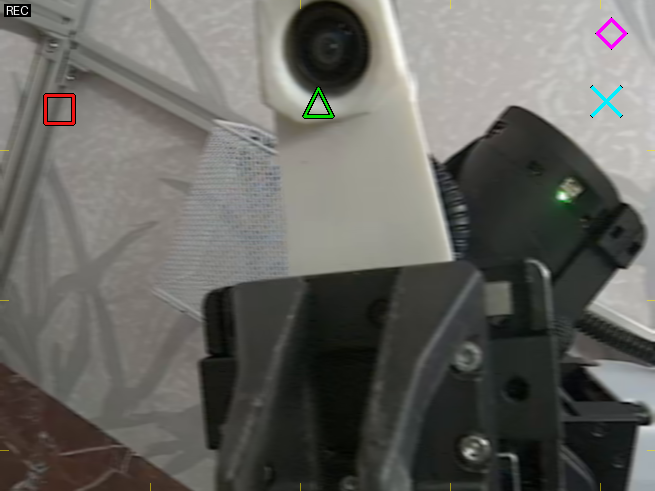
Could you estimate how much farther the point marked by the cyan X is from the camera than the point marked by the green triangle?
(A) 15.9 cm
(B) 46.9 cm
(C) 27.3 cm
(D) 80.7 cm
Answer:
B
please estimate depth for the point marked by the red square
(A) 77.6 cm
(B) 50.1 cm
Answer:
A
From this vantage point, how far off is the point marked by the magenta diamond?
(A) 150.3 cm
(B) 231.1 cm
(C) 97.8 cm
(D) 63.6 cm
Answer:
D
